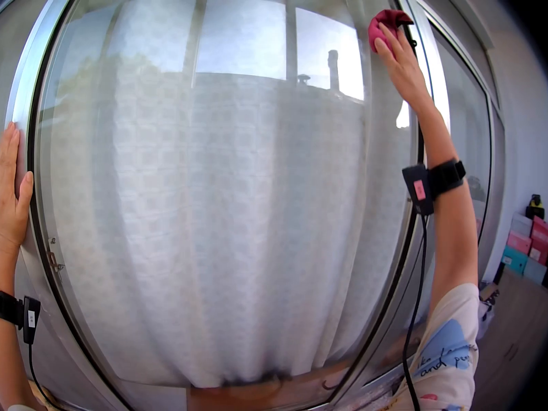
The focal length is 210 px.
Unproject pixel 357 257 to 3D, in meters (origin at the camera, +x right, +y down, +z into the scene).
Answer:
(0.266, 0.160, 0.613)

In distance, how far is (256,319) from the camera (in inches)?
19.76

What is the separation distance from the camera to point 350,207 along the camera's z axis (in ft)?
1.370

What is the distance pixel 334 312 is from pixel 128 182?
652mm

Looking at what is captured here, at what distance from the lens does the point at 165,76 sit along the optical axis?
298mm

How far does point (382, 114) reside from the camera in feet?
1.556

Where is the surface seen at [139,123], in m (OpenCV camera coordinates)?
(-0.223, -0.142, 0.283)

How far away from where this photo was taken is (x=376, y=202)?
1.801ft

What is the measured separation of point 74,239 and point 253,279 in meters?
0.416

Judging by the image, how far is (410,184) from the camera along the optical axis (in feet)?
0.792

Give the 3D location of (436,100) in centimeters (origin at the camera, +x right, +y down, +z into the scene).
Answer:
(31.5, -19.5, 27.2)

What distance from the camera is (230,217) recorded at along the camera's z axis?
40.7 centimetres

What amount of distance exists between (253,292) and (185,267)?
0.165 meters

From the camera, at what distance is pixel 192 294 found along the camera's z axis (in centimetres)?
45.2

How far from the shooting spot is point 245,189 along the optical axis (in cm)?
37.8
